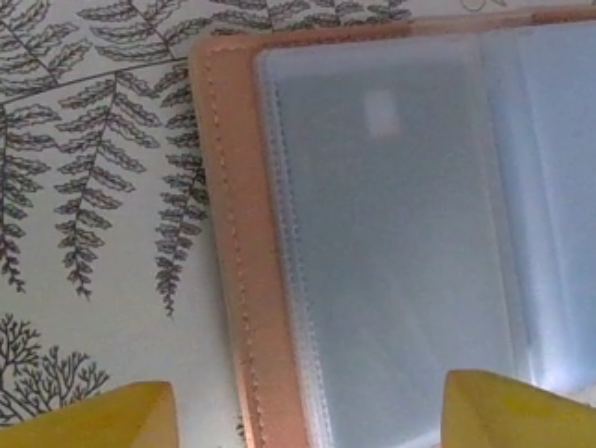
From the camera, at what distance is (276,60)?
0.157 meters

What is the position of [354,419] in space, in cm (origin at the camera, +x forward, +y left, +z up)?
(16.6, -1.3, -4.3)

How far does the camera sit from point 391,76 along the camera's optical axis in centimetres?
16.9

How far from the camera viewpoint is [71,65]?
0.471ft

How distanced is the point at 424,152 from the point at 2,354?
10.2 cm

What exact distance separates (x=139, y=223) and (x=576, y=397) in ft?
0.432

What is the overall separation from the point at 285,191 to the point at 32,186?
0.172 ft

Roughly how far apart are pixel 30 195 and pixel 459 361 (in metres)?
0.105

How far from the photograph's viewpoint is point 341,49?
165 millimetres

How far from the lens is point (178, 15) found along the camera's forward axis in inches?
6.04

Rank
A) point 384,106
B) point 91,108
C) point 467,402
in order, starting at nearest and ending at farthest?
point 467,402, point 91,108, point 384,106

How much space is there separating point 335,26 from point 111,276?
7.7 centimetres

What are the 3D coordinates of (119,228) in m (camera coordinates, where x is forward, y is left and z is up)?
(0.149, 0.037, -0.001)

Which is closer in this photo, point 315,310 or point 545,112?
point 315,310

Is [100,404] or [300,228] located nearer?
[100,404]

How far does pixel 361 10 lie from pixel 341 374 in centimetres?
8.7

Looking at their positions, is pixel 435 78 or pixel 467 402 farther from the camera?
pixel 435 78

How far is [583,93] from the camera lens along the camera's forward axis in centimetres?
19.5

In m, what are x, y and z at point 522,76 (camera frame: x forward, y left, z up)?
(0.186, -0.059, 0.039)

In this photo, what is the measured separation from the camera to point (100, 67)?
0.480 feet

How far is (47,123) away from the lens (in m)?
0.142

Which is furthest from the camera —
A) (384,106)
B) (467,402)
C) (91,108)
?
(384,106)

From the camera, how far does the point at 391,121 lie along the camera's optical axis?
170mm
